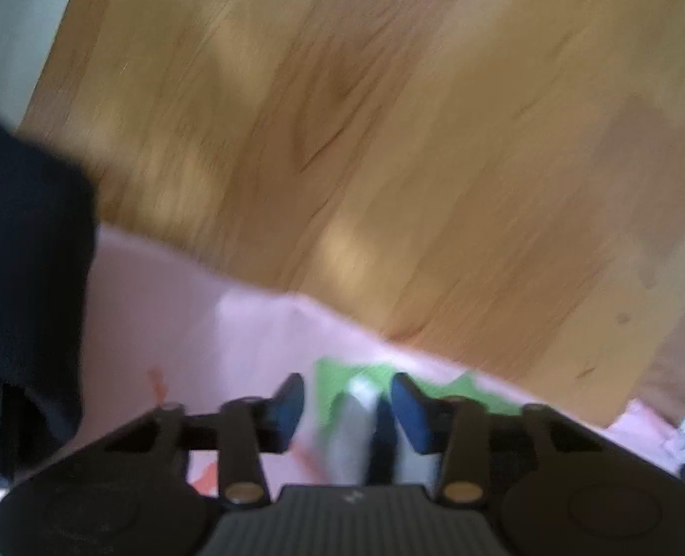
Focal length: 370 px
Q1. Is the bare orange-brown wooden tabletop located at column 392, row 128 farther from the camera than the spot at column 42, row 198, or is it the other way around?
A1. The bare orange-brown wooden tabletop located at column 392, row 128.

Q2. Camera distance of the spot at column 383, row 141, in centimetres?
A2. 26.2 cm.

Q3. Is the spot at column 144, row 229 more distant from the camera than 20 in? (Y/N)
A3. N.

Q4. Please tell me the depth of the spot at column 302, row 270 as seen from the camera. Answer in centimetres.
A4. 30.9 cm.

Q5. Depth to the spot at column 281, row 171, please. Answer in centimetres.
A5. 27.3 cm.

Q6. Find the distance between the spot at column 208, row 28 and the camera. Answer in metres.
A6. 0.215 m.

